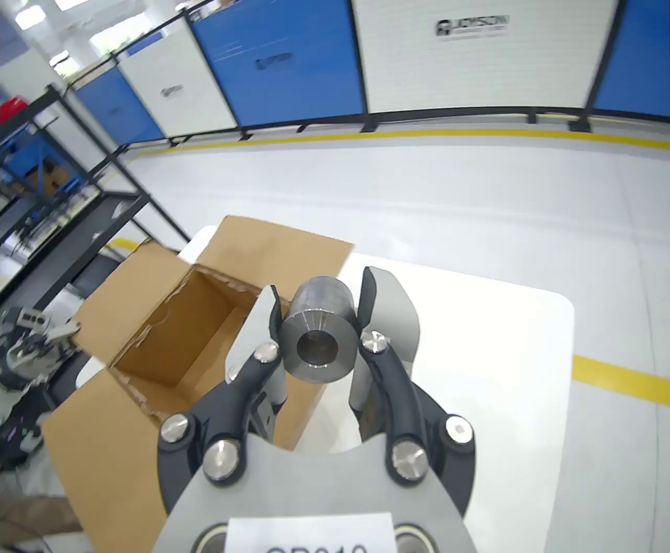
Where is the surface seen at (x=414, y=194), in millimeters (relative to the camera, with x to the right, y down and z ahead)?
(538, -538, 1564)

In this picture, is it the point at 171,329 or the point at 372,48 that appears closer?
the point at 171,329

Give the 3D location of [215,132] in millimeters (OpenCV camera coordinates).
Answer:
(-1367, -1793, 2961)

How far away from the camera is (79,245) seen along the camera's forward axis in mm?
752

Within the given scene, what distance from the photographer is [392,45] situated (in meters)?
1.632

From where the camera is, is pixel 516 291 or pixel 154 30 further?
pixel 154 30

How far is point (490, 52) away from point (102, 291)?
230.4 cm

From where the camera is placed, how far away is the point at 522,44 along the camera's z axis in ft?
4.443

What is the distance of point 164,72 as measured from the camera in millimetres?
2475

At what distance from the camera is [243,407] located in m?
0.071

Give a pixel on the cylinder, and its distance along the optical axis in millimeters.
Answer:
(317,342), 119 millimeters

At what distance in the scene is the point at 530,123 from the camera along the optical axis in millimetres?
1699

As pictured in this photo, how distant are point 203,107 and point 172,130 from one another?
0.782 metres

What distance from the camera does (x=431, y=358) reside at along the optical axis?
42.9 centimetres

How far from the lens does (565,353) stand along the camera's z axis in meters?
0.377

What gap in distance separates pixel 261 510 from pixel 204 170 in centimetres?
302.1

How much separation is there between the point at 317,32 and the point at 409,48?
684 mm

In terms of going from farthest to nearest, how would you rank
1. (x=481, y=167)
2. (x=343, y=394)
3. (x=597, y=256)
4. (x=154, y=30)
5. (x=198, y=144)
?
(x=198, y=144) > (x=154, y=30) > (x=481, y=167) > (x=597, y=256) > (x=343, y=394)
